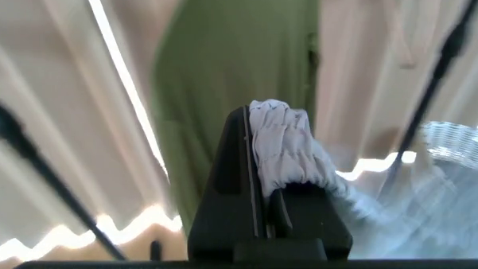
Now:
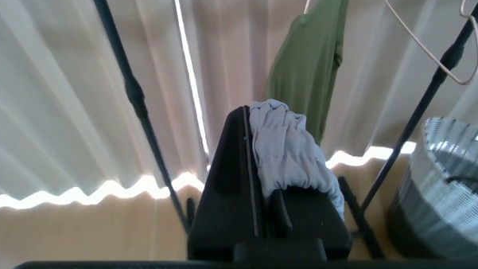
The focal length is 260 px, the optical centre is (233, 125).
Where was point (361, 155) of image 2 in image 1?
[351, 170]
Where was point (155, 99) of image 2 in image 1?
[91, 126]
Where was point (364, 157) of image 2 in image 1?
[355, 172]
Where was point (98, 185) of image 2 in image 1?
[42, 235]
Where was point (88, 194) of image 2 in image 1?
[31, 246]
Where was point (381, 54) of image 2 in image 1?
[361, 53]
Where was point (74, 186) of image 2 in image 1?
[12, 238]
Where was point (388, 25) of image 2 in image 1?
[365, 17]
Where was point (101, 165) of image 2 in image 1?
[40, 211]
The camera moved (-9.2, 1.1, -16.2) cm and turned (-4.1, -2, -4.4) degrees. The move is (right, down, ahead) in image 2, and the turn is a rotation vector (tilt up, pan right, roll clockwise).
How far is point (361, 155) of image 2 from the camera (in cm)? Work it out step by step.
Same point in image 1: (351, 170)
Lens distortion: small
Corrected for the turn = (351, 170) rotated by (4.1, 2, 4.4) degrees = (358, 161)
Disparity in y = 161 − 155 = 6 px, too small to triangulate
Estimated depth ≈ 126.6 cm
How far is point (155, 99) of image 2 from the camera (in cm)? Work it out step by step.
Same point in image 1: (91, 126)
Lens distortion: small
Corrected for the turn = (91, 126) rotated by (4.1, 2, 4.4) degrees = (103, 97)
Disparity in x = 103 − 155 = -52 px
Pixels from centre = 103 − 233 = -130 px
Depth = (focal length × move right − pixels from centre × move ahead) / disparity = (260 × (-9.2) − (-130) × (-16.2)) / (-52) = (-2392 − 2106) / (-52) = -4498 / (-52) = 86.5 cm
